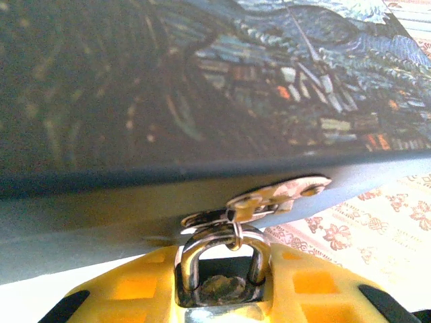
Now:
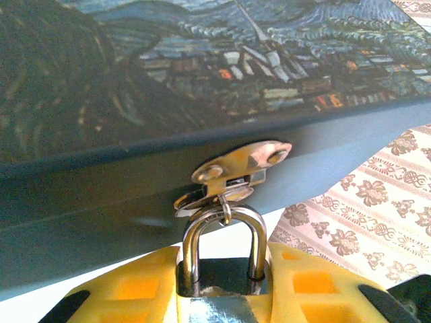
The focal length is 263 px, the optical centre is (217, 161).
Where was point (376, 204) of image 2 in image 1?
[370, 198]
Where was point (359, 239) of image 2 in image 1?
[352, 234]
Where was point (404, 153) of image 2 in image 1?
hidden
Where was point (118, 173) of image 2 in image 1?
moved
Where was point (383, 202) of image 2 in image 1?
[377, 196]
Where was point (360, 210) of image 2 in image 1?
[354, 204]
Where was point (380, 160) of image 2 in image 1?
hidden
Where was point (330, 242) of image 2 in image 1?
[323, 237]
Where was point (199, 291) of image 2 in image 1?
moved
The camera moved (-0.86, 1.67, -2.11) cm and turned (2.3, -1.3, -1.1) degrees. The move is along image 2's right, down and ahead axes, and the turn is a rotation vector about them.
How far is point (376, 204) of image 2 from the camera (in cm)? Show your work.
Match in image 1: (370, 198)
Lens distortion: small
With the camera's turn undone = (370, 198) rotated by (-2.3, 1.3, 1.1) degrees = (378, 212)
Parallax in y = 212 − 204 = 8 px, too small to triangulate
Estimated depth ≈ 63.4 cm
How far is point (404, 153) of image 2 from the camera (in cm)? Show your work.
Match in image 1: hidden, so can't triangulate
Estimated depth ≈ 62.5 cm
